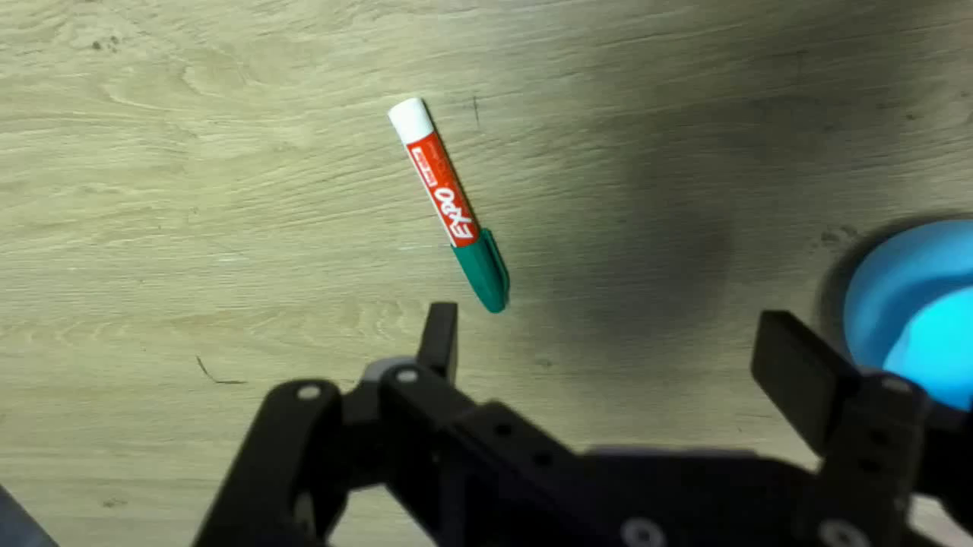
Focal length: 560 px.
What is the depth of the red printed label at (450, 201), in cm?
31.7
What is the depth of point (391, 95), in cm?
28.7
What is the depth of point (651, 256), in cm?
31.8
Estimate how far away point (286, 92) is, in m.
0.29
